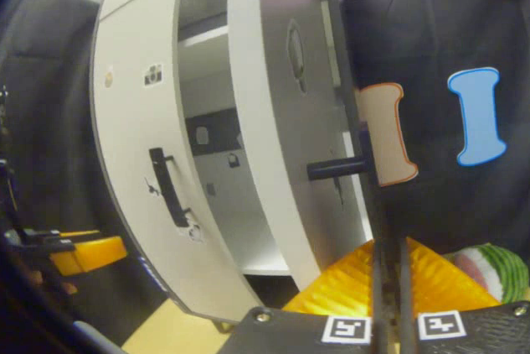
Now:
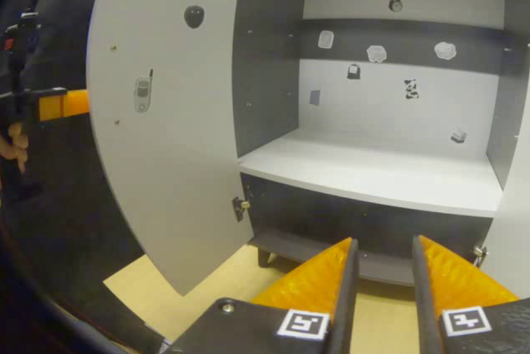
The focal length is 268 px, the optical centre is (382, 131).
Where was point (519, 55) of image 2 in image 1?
[347, 113]
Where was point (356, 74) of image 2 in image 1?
[235, 162]
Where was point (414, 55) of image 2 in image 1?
hidden
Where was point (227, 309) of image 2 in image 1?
on the gripper
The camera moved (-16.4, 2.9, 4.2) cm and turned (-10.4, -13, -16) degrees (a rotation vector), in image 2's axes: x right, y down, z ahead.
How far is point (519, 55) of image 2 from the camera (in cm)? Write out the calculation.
Same point in image 1: (347, 113)
Lens distortion: too large to triangulate
Depth ≈ 39.0 cm
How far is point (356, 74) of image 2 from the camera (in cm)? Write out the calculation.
Same point in image 1: (235, 162)
Lens distortion: too large to triangulate
Depth ≈ 58.7 cm
